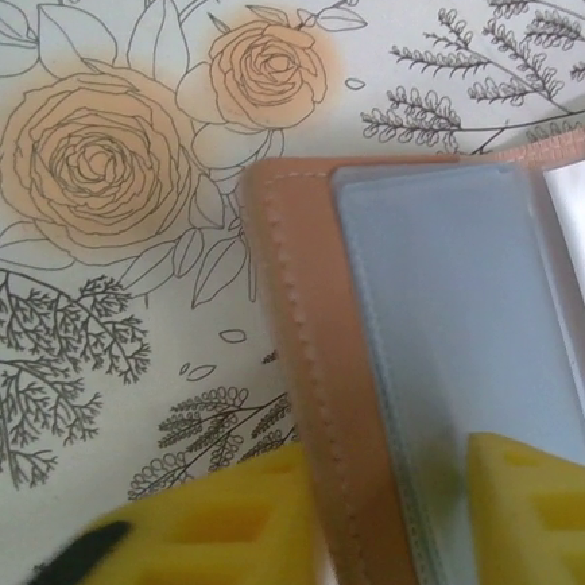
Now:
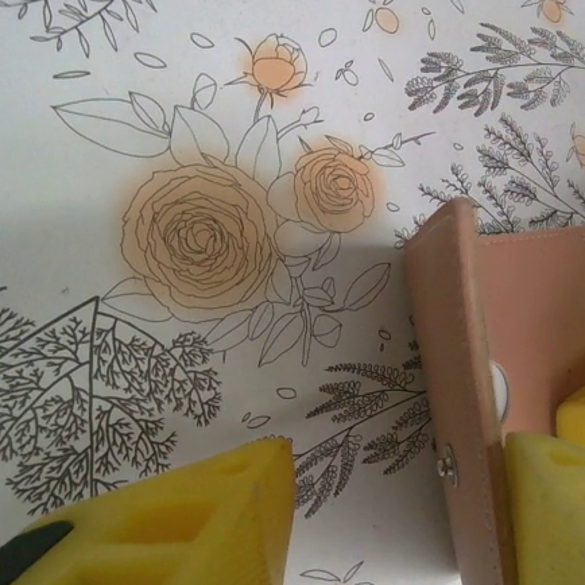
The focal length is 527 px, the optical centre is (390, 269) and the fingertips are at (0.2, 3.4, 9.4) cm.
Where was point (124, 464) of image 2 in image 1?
[44, 432]
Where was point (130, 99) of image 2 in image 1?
out of view
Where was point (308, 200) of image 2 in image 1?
[232, 94]
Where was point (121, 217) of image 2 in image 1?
out of view
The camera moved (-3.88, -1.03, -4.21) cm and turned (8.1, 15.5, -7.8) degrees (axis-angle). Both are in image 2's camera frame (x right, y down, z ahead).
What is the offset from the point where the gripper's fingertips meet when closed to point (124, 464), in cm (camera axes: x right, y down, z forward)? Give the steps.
Match in image 1: (44, 432)
Lens distortion: small
Corrected for the turn = (44, 432) rotated by (-8.1, -15.5, 7.8) degrees = (-280, 500)
Shift in x = -280 - 124 = -404 px
Pixels from centre = -280 - 390 = -670 px
Depth = (focal length × move right - pixels from centre × move ahead) / shift = (527 × (-3.88) - (-670) × (-4.21)) / (-404) = (-2044.76 - 2820.7) / (-404) = -4865.46 / (-404) = 12.0 cm
Right of the camera = (x - centre x) × depth / focal length = (124 - 390) × 12.0 / 527 = -6.1 cm
Down from the camera = (y - centre y) × depth / focal length = (464 - 269) × 12.0 / 527 = 4.4 cm
Offset = (right, down, depth) - fingertips = (-6.1, 4.4, 12.0) - (0.2, 3.4, 9.4) = (-6.3, 1.0, 2.6) cm
Between the fingers? no
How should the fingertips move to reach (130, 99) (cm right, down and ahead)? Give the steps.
Match in image 1: out of view, so can't triangulate
Depth ≈ 13.1 cm
Right of the camera = (x - centre x) × depth / focal length = (130 - 390) × 13.1 / 527 = -6.5 cm
Down from the camera = (y - centre y) × depth / focal length = (99 - 269) × 13.1 / 527 = -4.2 cm
Offset = (right, down, depth) - fingertips = (-6.5, -4.2, 13.1) - (0.2, 3.4, 9.4) = (-6.7, -7.6, 3.7) cm
Between the fingers? no
